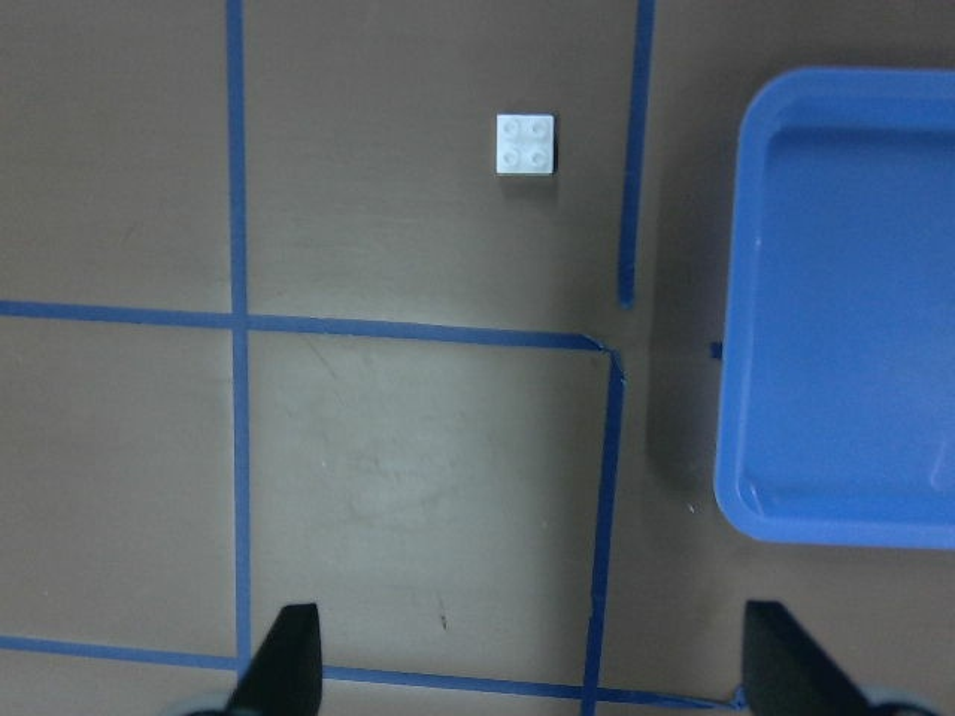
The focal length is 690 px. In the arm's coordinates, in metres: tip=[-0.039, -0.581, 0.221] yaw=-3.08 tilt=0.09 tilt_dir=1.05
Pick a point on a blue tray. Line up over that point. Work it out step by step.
Blue tray: pixel (837, 451)
Going straight down, the gripper lands at: (524, 390)
Gap right in the picture ≈ 0.171 m
Gap up in the picture ≈ -0.033 m
Picture right, in the arm's axes = (cos(yaw), sin(yaw)) = (cos(-3.08), sin(-3.08)) = (-0.998, -0.062)
Picture up, in the arm's axes = (-sin(yaw), cos(yaw)) = (0.062, -0.998)
Move = gap right × picture right + gap up × picture up = 0.171 × (-0.998, -0.062) + (-0.033) × (0.062, -0.998) = (-0.173, 0.022) m
New position = tip + move = (-0.039, -0.581) + (-0.173, 0.022) = (-0.212, -0.559) m
Distance to move = √((-0.173)² + 0.022²) = 0.174 m
Lined up to begin with (within 0.02 m)? 0.174 ≥ 0.02, so no
